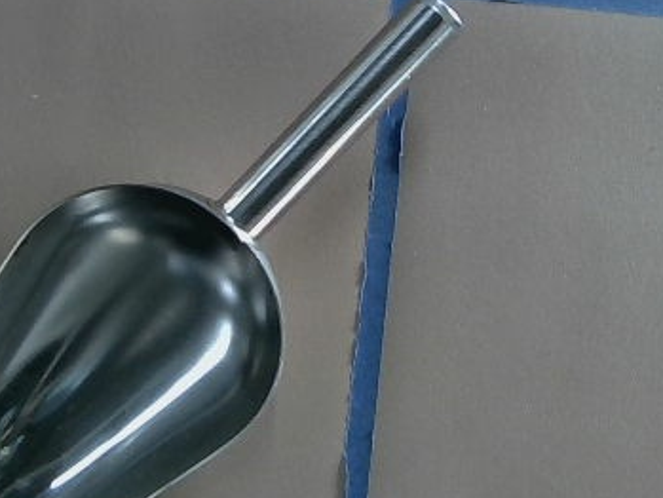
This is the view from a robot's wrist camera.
depth of the point at (658, 415)
Tell me briefly. The z-distance from the camera to the point at (658, 415) is 13.3 in.
Guess how far the point at (656, 221) is from the lens. Tell me briefly. The estimated depth of the point at (656, 221) from the camera is 13.2 in.
Say how far the point at (19, 69) is from the point at (643, 369). Tell me briefly. The point at (19, 69) and the point at (643, 369) are 10.1 in apart.
How far away does the point at (19, 69) sit from the point where this was shot? Tell me briefly. The point at (19, 69) has a depth from the camera of 12.4 in.
How much distance separates the camera from the point at (369, 234)? Tell me briefly. The point at (369, 234) has a depth from the camera of 12.9 in.
